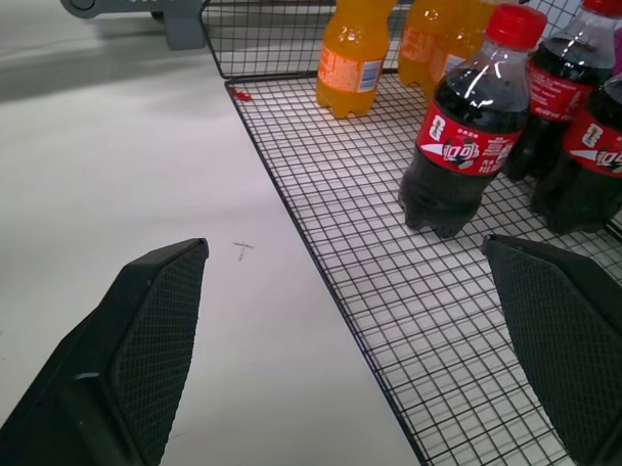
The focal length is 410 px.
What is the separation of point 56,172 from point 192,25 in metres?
0.251

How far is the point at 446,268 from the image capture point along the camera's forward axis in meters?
0.291

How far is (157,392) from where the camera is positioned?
7.1cm

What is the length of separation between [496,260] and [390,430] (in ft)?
0.483

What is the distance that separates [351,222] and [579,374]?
244mm

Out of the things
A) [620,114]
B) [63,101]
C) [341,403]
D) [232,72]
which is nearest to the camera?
[341,403]

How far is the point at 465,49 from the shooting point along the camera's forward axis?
1.264ft

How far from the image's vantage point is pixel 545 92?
308 mm

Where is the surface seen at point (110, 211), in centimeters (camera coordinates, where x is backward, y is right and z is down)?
(-28.3, -14.1, -1.6)

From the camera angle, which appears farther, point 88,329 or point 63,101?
point 63,101

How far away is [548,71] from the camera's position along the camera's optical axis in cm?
30.1

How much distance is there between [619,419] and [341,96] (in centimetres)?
36.8

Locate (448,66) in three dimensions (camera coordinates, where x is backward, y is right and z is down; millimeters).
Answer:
(-398, 137, -166)

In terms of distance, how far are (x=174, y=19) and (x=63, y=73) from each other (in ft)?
0.426

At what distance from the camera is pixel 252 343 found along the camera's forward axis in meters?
0.230

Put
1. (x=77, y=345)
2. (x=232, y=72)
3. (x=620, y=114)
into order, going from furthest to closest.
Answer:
1. (x=232, y=72)
2. (x=620, y=114)
3. (x=77, y=345)

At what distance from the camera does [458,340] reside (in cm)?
25.2

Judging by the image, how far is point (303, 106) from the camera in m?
0.418

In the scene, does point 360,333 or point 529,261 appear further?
point 360,333

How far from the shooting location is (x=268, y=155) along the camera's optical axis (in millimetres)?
353

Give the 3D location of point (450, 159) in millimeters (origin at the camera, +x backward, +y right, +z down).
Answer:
(-265, 92, -48)

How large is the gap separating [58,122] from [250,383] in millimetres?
287

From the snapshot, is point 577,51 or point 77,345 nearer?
point 77,345
